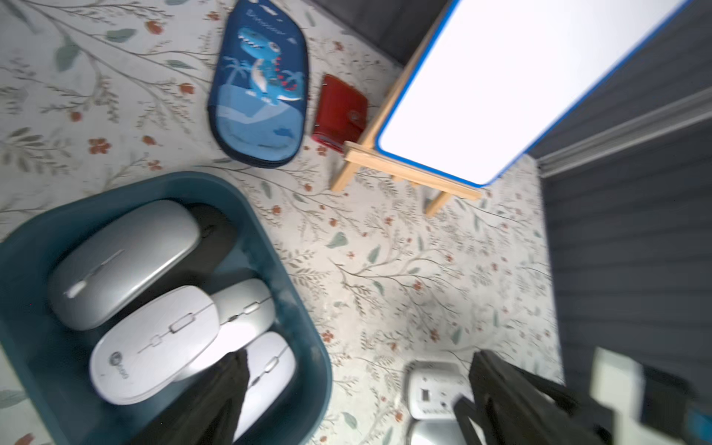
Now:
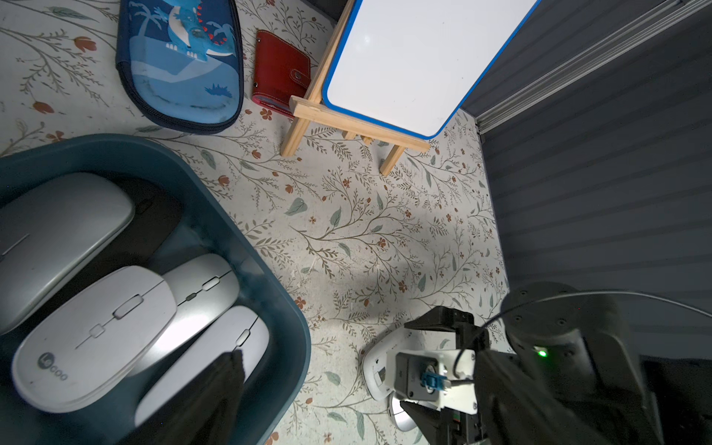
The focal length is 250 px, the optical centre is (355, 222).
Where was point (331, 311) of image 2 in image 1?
[357, 349]
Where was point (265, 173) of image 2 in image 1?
[313, 205]
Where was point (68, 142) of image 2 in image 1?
[162, 177]
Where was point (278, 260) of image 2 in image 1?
[313, 291]
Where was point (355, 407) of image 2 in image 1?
out of view
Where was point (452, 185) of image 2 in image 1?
[502, 232]
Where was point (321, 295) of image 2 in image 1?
[349, 332]
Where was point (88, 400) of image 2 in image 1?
[140, 398]
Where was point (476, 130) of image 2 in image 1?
[537, 173]
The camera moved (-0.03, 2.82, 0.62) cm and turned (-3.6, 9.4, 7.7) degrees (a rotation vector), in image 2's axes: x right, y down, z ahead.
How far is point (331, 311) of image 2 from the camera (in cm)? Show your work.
Same point in image 1: (357, 349)
Lens distortion: small, but non-square pixels can throw off triangulation
Estimated depth ≈ 32.2 cm
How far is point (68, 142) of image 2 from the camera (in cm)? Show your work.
Same point in image 1: (162, 177)
Lens distortion: small
Corrected for the turn = (162, 177) rotated by (3.6, -9.4, -7.7) degrees = (77, 186)
Disparity in y = 186 - 142 = 44 px
Pixels from centre = 186 - 222 = -36 px
Depth = (focal length × move down - pixels from centre × move ahead) / disparity = (250 × 2.82 - (-36) × 0.62) / 44 = (705 - (-22.32)) / 44 = 727.32 / 44 = 16.5 cm
